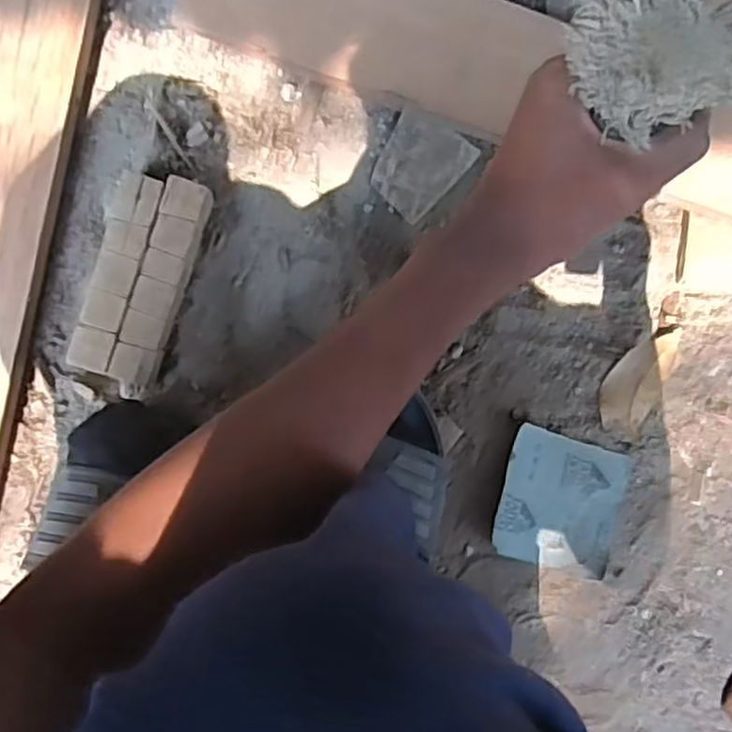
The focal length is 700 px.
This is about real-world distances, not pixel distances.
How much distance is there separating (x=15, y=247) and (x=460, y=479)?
1.297 feet

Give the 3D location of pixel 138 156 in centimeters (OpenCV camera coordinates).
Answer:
(-18.2, -16.8, 59.3)

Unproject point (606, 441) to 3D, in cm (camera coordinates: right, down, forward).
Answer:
(21.5, 6.7, 61.3)

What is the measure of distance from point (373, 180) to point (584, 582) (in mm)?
392

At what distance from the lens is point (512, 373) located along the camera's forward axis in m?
0.612

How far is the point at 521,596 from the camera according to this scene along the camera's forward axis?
58.1 cm

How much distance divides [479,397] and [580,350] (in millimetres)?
102

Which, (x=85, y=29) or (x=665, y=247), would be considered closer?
(x=85, y=29)

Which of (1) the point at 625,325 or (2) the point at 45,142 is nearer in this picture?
(2) the point at 45,142

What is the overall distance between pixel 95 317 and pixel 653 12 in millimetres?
450

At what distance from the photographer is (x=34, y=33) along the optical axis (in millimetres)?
567

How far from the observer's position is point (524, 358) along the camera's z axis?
0.614 m

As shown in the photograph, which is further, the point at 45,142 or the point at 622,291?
the point at 622,291

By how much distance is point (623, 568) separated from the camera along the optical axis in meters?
0.594

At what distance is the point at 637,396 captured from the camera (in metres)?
0.618

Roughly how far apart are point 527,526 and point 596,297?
21.6 cm

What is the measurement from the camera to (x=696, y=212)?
24.70 inches

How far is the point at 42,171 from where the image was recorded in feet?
1.843

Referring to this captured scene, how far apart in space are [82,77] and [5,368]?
0.238 meters

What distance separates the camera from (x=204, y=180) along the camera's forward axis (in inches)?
23.47

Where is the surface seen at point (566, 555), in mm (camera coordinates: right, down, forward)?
(174, 165, 594)
